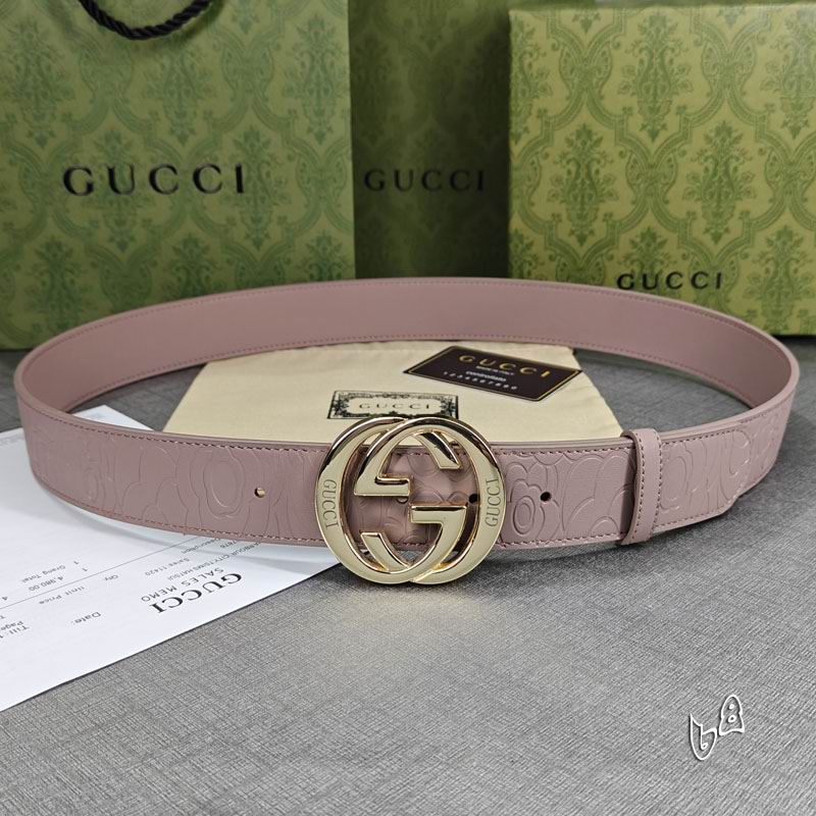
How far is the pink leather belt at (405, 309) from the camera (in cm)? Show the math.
Opposite edges: (14, 389), (791, 412)
True size ≈ 37.0 cm
Size in pixels = √((791 - 14)² + (412 - 389)²) = 777 px
Focal length ≈ 1040 px
Distance = focal length · true size / size in pixels = 1040 · 37.0 / 777 = 49.5 cm
